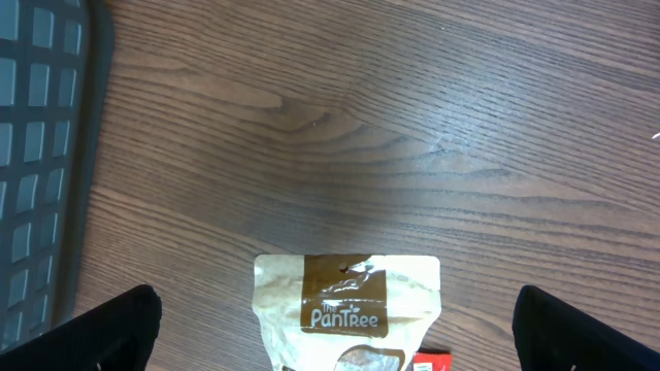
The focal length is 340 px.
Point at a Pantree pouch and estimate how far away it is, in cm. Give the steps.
Position in the image: (347, 307)
Endpoints: (255, 312), (439, 312)
Apparent size = 439 - 255 = 184 px
Actual size ≈ 16.0 cm
Distance = focal length * actual size / apparent size = 340 * 16.0 / 184 = 29.6 cm
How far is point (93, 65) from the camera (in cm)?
26.0
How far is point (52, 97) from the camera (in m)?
0.219
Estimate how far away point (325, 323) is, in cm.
26.9
